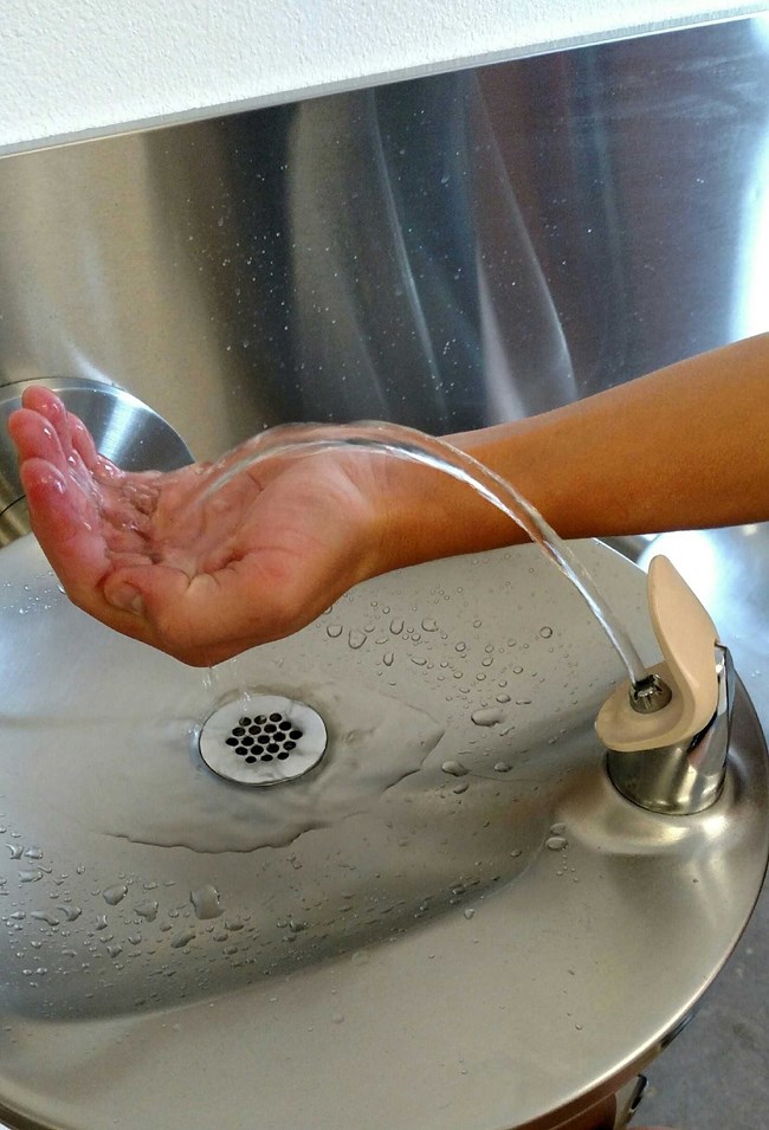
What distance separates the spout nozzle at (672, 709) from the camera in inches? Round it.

26in

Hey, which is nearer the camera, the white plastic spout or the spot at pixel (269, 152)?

The white plastic spout

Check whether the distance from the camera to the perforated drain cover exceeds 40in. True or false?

False

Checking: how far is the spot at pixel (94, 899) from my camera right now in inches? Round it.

26in

